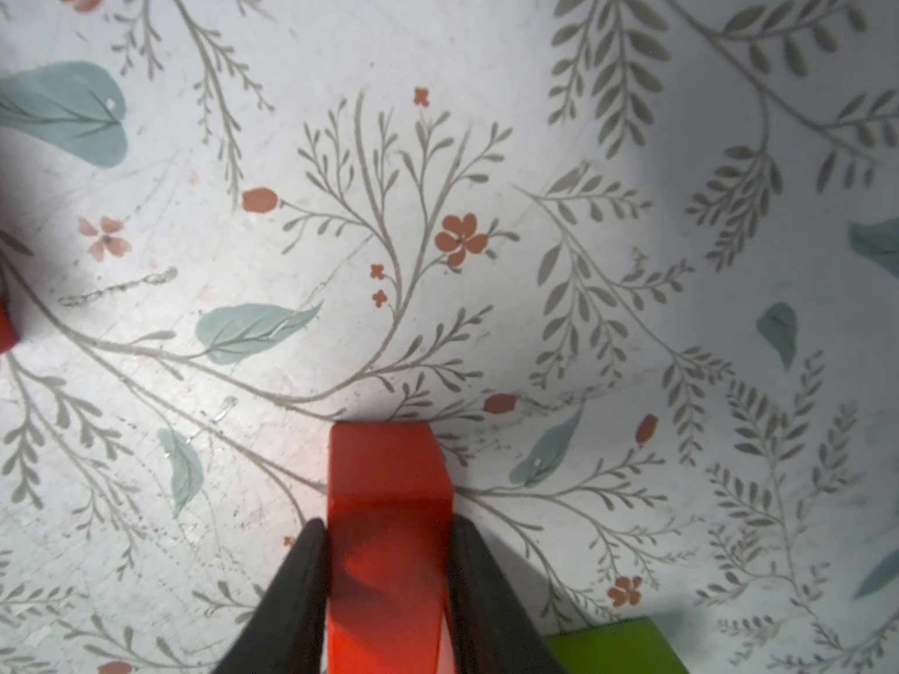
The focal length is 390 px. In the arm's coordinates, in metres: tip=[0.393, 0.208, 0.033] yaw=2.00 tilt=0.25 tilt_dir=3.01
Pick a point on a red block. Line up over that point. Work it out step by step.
Red block: at (387, 467)
Going straight down, the gripper lands at: (394, 542)
Gap right in the picture: about -0.002 m
Gap up in the picture: about 0.017 m
Picture right, in the arm's axes = (cos(yaw), sin(yaw)) = (cos(2.00), sin(2.00)) = (-0.416, 0.909)
Picture up, in the arm's axes = (-sin(yaw), cos(yaw)) = (-0.909, -0.416)
Move = gap right * picture right + gap up * picture up = -0.002 * (-0.416, 0.909) + 0.017 * (-0.909, -0.416) = (-0.015, -0.009) m
Goal = tip + move = (0.393, 0.208) + (-0.015, -0.009) = (0.378, 0.199) m
Length of the move = sqrt((-0.015)^2 + (-0.009)^2) = 0.017 m
Already lined up (within 0.02 m)? 0.017 < 0.02, so yes
